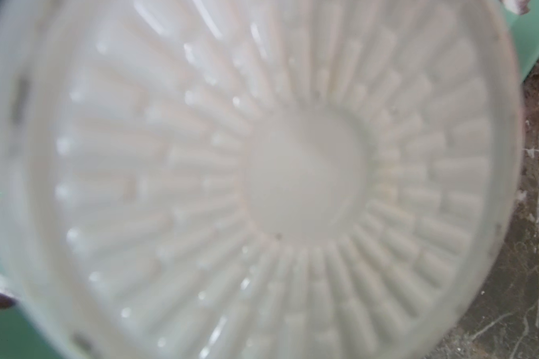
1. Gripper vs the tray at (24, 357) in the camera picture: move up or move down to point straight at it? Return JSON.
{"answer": "down"}
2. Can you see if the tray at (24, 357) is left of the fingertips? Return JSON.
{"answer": true}
